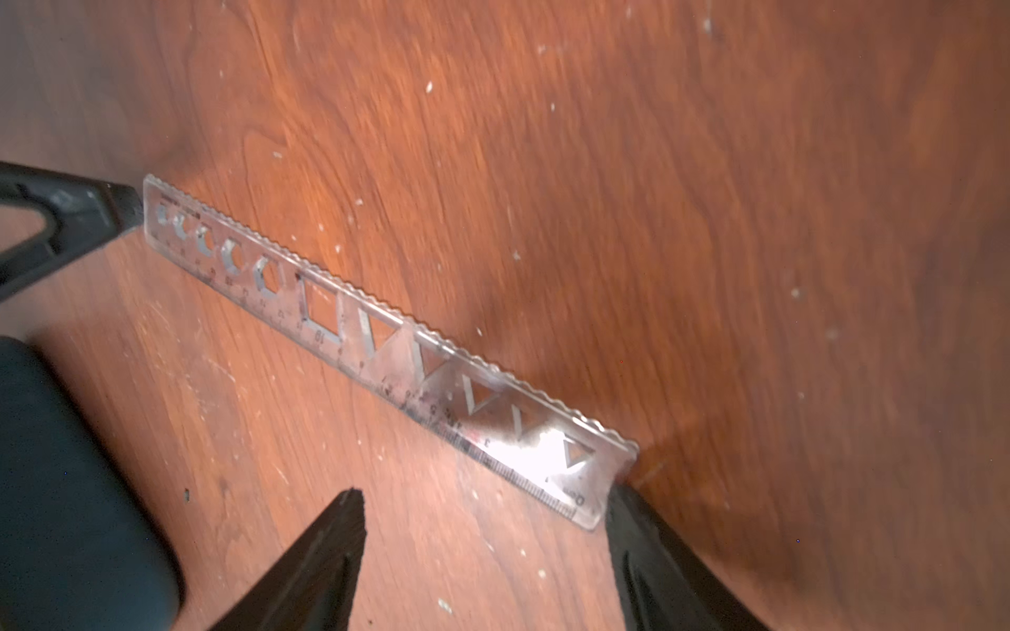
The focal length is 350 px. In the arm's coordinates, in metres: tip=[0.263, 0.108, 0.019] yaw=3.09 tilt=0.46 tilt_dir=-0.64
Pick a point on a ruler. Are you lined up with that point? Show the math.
Ruler: at (552, 450)
Spot straight below the gripper: (510, 487)
Offset right in the picture ≈ 0.011 m
Offset up in the picture ≈ 0.014 m
Picture right, in the arm's axes = (cos(yaw), sin(yaw)) = (cos(3.09), sin(3.09)) = (-0.999, 0.052)
Picture up, in the arm's axes = (-sin(yaw), cos(yaw)) = (-0.052, -0.999)
Move = offset right × picture right + offset up × picture up = 0.011 × (-0.999, 0.052) + 0.014 × (-0.052, -0.999) = (-0.012, -0.013) m
Goal = tip + move = (0.263, 0.108) + (-0.012, -0.013) = (0.251, 0.095) m
Distance to move = √((-0.012)² + (-0.013)²) = 0.018 m
Lined up (within 0.02 m)? 0.018 < 0.02, so yes
